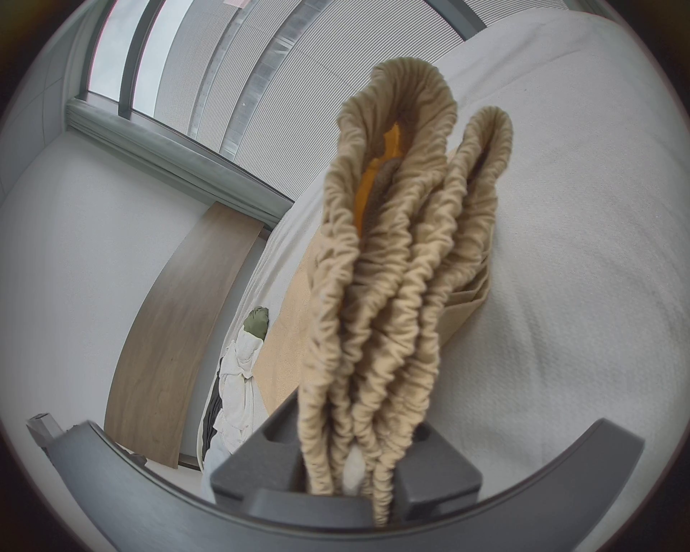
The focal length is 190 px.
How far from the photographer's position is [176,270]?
2.555 ft

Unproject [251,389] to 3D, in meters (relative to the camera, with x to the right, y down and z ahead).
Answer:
(-0.166, 0.200, 0.280)

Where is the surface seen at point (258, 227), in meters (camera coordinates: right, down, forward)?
(-0.592, -0.342, 1.193)

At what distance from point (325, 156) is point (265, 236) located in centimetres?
67.8

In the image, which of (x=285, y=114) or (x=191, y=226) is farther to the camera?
(x=191, y=226)

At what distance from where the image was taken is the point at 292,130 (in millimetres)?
810

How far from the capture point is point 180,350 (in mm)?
655

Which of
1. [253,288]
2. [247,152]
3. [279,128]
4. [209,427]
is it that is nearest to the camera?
[209,427]

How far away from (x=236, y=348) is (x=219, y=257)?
2.758 feet

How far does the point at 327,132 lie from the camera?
2.633 feet

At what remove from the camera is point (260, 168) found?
1.01 metres

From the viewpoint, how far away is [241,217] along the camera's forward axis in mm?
1138

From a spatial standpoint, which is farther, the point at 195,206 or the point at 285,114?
the point at 195,206

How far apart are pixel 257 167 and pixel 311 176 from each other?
36.5 cm

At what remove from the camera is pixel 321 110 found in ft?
2.35

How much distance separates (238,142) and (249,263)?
75.9 cm

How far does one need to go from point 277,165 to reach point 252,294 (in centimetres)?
79.7

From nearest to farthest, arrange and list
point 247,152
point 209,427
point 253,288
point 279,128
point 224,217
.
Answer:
point 209,427 < point 253,288 < point 279,128 < point 247,152 < point 224,217

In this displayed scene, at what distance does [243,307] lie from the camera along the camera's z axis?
70.2 cm

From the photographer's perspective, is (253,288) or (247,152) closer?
(253,288)

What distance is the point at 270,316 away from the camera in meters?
0.37

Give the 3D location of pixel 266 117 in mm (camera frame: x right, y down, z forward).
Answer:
(-414, -847, 757)

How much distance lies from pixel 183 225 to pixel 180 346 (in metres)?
0.76
